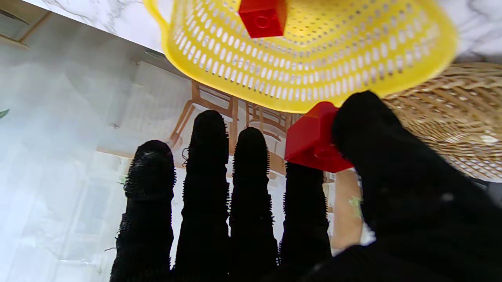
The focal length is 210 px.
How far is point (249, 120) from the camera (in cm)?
67.4
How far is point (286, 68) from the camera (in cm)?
22.7
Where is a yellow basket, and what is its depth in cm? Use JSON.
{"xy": [356, 46], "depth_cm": 18.2}
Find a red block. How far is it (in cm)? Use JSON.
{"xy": [312, 152], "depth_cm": 9.2}
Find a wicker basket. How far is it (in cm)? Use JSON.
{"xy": [447, 110], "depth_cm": 18.9}
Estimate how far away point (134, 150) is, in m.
0.49
